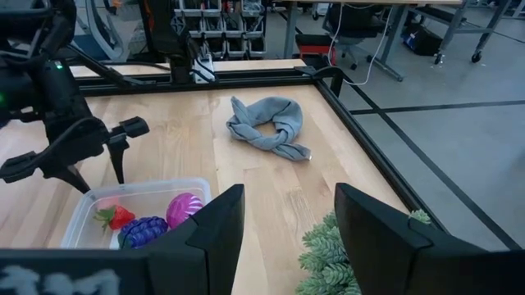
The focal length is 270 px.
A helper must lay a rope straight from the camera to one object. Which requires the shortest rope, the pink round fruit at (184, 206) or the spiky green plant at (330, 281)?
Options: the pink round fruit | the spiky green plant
the spiky green plant

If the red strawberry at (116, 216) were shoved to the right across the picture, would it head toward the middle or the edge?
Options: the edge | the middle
the middle

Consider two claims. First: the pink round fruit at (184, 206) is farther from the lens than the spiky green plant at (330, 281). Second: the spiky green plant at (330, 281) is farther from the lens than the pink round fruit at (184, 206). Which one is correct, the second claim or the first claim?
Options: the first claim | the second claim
the first claim

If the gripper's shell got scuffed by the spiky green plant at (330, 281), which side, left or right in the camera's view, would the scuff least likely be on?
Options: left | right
left

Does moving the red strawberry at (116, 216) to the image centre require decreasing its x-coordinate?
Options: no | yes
no

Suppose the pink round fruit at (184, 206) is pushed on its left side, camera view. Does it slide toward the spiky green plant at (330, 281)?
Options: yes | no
yes

